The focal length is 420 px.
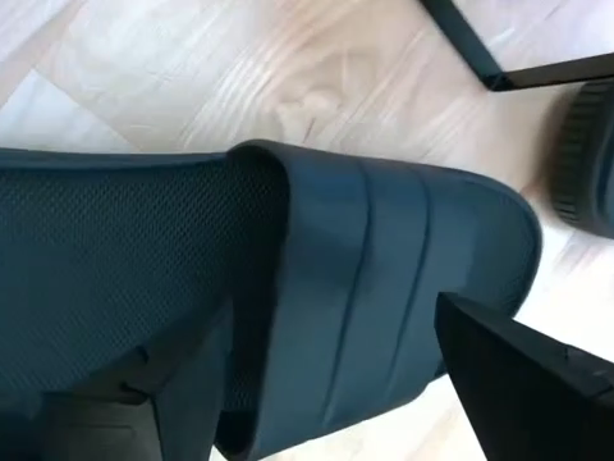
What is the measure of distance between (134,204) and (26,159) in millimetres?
32

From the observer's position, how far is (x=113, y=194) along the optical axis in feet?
0.420

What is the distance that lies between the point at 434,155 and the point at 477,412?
5.00 inches

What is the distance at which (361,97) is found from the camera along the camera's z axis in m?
0.171

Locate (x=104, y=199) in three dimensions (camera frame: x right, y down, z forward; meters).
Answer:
(-0.063, -0.010, 0.127)

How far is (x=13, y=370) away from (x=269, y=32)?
0.144 metres

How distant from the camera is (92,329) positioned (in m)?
0.135

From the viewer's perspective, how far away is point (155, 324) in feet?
0.464

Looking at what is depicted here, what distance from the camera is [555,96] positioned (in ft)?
0.682

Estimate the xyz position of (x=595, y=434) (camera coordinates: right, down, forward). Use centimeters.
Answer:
(4.0, 2.9, 5.8)

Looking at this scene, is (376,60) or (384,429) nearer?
(376,60)

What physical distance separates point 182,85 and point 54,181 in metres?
0.054

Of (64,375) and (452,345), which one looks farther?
(64,375)

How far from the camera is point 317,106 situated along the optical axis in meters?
0.165

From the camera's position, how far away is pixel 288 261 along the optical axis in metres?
0.118

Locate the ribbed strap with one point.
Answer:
[397, 307]

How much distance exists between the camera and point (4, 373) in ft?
0.420

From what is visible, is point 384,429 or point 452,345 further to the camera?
point 384,429
